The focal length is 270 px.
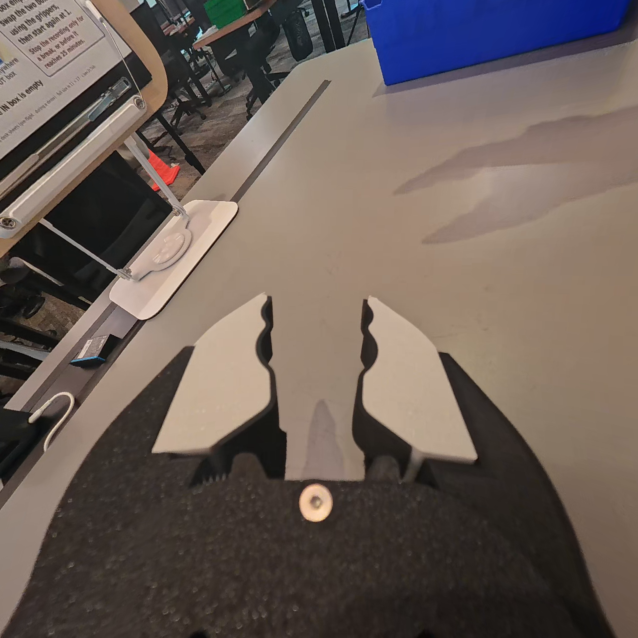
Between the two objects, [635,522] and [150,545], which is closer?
[150,545]

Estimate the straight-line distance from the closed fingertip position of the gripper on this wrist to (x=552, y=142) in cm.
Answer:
28.5

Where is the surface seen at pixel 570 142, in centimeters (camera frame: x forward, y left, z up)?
(24.0, -22.5, 15.8)

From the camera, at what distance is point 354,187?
331 mm

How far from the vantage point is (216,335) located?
9.7cm

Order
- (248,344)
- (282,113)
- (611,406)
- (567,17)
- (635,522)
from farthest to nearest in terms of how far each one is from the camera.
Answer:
(282,113) → (567,17) → (611,406) → (635,522) → (248,344)

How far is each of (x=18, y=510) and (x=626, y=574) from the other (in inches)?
19.33

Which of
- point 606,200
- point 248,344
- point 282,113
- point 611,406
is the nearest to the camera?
point 248,344

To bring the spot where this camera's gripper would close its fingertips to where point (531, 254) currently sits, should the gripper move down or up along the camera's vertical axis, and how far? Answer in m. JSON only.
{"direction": "up", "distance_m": 0.039}

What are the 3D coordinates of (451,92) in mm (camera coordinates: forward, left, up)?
(350, -173, 296)

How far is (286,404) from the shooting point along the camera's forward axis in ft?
0.731

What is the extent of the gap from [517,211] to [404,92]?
0.304m

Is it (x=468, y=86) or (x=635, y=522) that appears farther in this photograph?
(x=468, y=86)

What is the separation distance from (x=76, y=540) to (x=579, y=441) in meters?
0.208

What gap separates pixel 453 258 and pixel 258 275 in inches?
8.23

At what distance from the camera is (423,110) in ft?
1.166

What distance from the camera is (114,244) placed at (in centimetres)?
100.3

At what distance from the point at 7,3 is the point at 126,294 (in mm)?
303

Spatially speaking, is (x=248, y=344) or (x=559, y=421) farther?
(x=559, y=421)

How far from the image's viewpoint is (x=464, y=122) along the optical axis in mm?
310

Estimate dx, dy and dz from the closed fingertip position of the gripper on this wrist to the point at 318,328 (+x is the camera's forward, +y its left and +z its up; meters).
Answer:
(0.104, 0.000, -0.019)

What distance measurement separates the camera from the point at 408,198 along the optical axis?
0.934 feet

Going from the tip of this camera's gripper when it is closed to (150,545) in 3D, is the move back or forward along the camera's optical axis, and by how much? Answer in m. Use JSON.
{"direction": "back", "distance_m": 0.100}

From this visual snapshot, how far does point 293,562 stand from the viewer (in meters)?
0.042

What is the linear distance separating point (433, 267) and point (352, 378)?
0.119 m

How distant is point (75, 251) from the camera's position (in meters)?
0.917

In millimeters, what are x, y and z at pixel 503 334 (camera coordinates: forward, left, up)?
(184, -127, -11)
